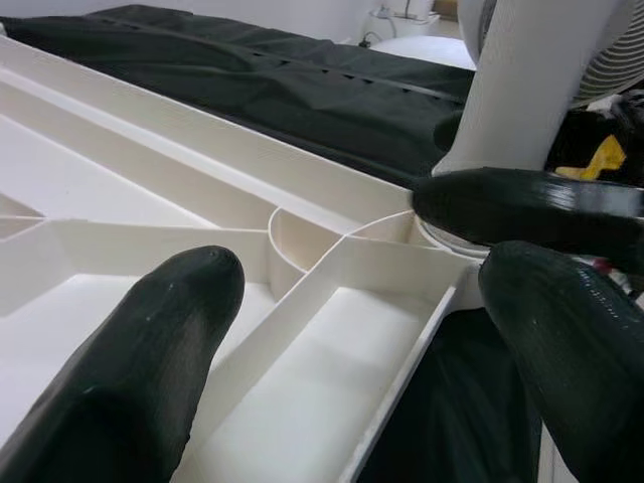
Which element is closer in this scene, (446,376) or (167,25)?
(446,376)

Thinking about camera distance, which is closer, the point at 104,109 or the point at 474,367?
the point at 474,367

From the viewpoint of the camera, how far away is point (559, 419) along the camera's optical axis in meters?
0.071

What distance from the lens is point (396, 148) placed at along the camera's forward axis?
33.0 centimetres

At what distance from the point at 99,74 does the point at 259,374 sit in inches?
10.88

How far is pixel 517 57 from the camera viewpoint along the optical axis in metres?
0.154

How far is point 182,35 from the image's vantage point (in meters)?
0.506

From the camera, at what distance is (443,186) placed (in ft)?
0.536

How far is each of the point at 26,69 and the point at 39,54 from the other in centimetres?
2.1

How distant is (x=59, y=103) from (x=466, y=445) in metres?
0.367

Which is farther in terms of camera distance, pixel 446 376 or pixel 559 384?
pixel 446 376

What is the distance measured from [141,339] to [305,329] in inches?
4.76

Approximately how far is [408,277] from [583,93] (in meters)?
0.107

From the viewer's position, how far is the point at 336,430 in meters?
0.143

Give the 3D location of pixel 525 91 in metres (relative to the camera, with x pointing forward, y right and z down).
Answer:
(0.158, 0.073, -0.057)

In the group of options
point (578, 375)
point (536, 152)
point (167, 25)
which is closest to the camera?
point (578, 375)

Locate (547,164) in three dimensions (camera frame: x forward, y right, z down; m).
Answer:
(0.190, 0.098, -0.035)

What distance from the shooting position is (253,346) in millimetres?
149

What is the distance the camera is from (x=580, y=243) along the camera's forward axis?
12.8 centimetres

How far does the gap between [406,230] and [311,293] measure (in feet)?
0.200

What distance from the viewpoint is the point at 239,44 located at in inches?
19.93

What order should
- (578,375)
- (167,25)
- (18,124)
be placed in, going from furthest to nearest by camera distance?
(167,25) → (18,124) → (578,375)

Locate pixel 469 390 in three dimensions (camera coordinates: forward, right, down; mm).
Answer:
(175, 57, 63)
